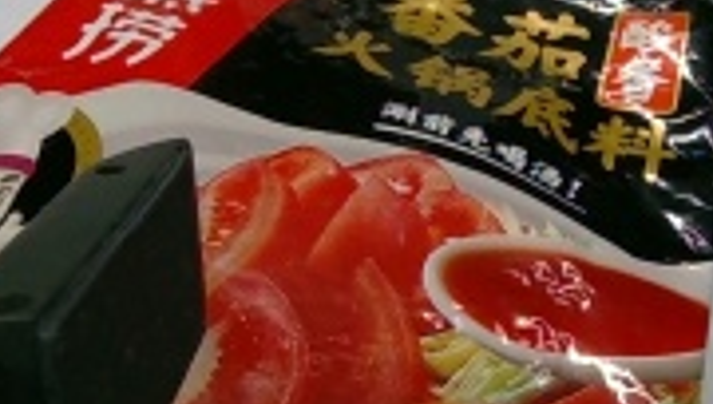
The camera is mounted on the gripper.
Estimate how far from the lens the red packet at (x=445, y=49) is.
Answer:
~187 millimetres.
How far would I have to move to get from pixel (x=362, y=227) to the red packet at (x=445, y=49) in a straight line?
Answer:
~64 millimetres.
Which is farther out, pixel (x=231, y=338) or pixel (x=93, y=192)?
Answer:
Pixel (x=231, y=338).
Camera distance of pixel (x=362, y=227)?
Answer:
~138 millimetres.
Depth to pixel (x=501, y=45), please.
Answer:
~190 millimetres.
